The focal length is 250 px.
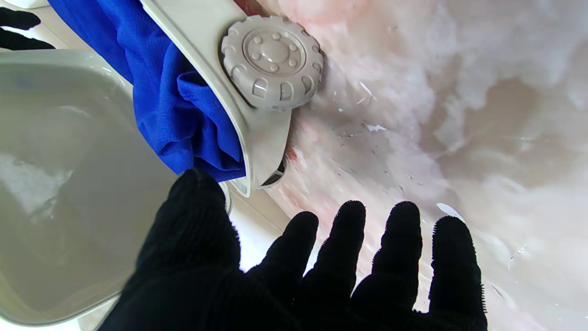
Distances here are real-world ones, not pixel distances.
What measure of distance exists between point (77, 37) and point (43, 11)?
0.327ft

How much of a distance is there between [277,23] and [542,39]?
0.401 feet

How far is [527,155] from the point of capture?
0.340ft

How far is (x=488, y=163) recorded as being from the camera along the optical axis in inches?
4.69

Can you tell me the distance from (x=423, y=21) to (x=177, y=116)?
0.489 feet

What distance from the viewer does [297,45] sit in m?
0.15

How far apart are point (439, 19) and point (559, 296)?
0.16m

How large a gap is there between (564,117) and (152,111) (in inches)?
9.24

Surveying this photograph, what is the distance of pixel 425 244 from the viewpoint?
204mm

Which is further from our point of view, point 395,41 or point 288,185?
point 288,185

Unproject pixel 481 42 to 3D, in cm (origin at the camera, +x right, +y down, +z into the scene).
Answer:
(6.9, -4.6, 9.2)

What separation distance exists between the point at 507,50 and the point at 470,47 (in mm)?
12

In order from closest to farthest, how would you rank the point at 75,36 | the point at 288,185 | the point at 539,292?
the point at 539,292 < the point at 288,185 < the point at 75,36

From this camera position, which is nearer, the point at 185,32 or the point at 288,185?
the point at 185,32

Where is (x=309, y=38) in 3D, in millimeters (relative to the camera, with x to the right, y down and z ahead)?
(9, -76, 152)

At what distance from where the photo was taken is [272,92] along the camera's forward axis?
13.3cm

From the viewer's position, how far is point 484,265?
0.16 meters

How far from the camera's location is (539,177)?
0.10 m

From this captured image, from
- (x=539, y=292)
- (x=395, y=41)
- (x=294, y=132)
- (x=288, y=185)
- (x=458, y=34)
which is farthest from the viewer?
(x=288, y=185)

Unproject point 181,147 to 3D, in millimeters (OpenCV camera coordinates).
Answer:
(-82, -13, 185)

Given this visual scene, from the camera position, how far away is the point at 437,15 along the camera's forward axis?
9.8 centimetres

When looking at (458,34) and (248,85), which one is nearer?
(458,34)

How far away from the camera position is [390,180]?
0.19 meters
